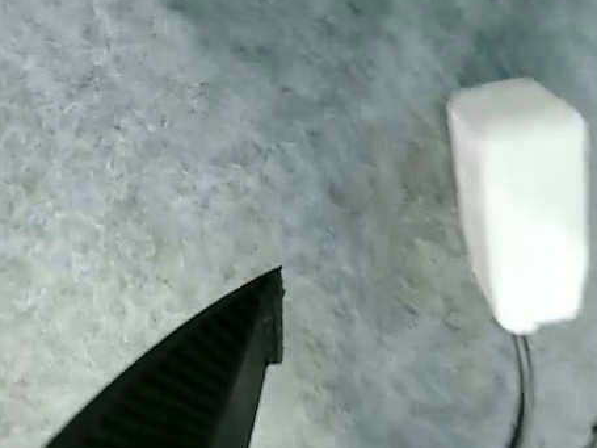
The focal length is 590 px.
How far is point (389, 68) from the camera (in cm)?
13.4
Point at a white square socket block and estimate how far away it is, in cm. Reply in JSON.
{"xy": [518, 138], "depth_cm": 10.8}
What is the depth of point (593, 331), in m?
0.160
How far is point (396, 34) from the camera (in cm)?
13.1
